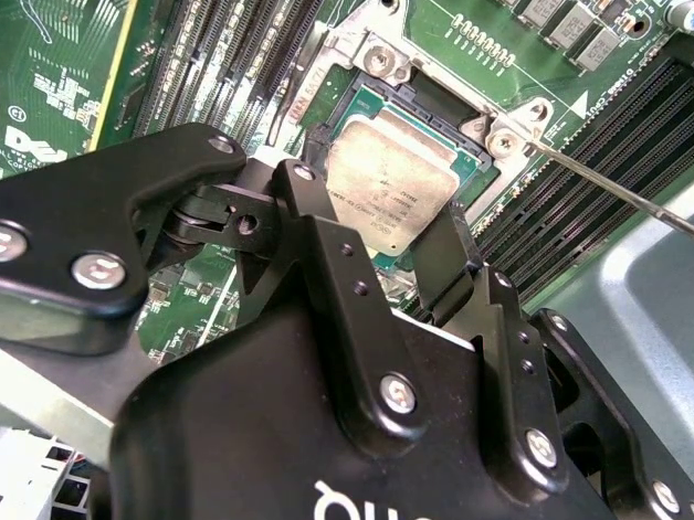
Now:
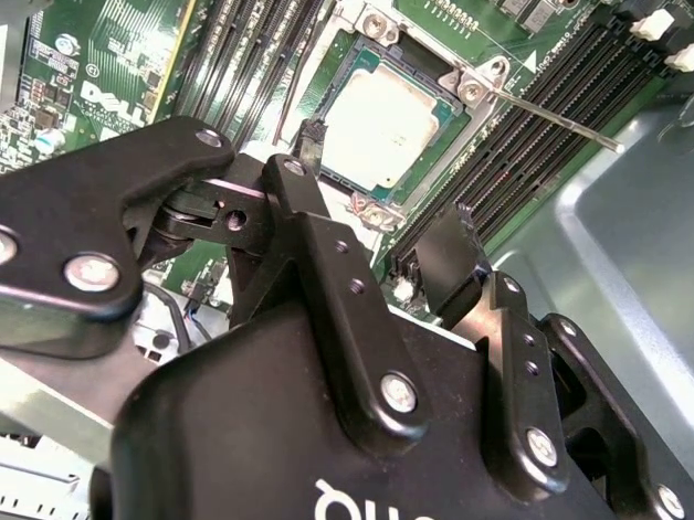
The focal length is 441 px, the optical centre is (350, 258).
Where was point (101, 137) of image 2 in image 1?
hidden
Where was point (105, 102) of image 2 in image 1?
[37, 151]
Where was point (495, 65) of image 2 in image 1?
[534, 109]
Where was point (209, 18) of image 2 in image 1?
[159, 51]
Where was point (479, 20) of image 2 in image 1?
[516, 53]
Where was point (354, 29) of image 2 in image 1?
[352, 64]
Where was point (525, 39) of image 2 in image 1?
[575, 77]
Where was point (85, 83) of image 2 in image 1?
[9, 128]
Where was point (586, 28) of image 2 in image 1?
[657, 64]
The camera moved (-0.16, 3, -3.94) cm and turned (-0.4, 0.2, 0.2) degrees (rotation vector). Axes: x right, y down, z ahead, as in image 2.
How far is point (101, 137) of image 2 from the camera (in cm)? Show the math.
Match in image 1: hidden, so can't triangulate
Depth by eye ≈ 19.5 cm
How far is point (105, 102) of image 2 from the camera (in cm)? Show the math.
Match in image 1: (37, 151)
Lens distortion: small
Without the rotation = (37, 151) rotated by (0.4, -0.2, -0.2) degrees = (34, 149)
Shift in x = 34 - 105 = -71 px
Pixels from centre = 34 - 350 = -316 px
Depth = (focal length * move right - pixels from centre * move ahead) / shift = (441 * (-0.16) - (-316) * (-3.94)) / (-71) = (-70.56 - 1245.04) / (-71) = -1315.6 / (-71) = 18.5 cm
